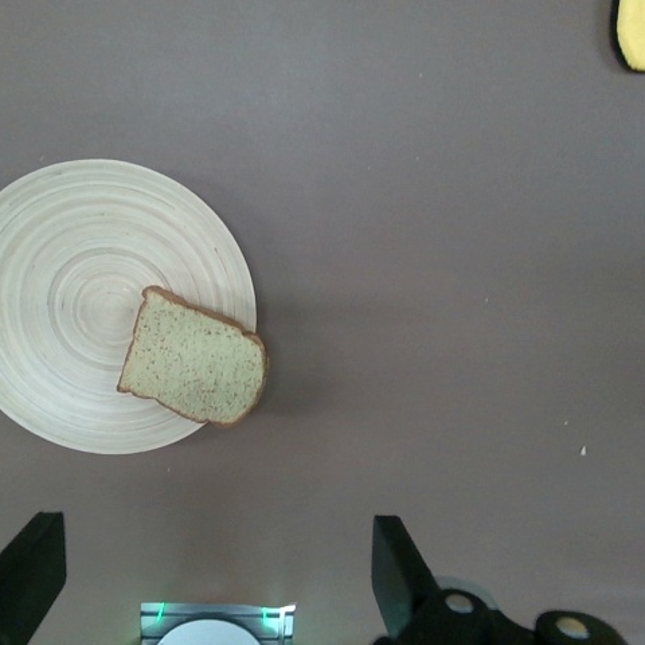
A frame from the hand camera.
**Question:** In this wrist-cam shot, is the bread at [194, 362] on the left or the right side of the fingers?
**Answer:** Left

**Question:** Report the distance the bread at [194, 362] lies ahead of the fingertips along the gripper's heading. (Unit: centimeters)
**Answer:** Around 35.1 centimeters

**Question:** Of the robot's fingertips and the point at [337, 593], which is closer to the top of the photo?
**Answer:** The robot's fingertips

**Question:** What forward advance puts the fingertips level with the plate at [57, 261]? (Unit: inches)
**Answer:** Around 14.4 inches

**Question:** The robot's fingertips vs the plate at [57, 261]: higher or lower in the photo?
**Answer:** Lower

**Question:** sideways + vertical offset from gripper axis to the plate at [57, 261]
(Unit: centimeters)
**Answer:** 18.7 centimeters left / 9.8 centimeters up

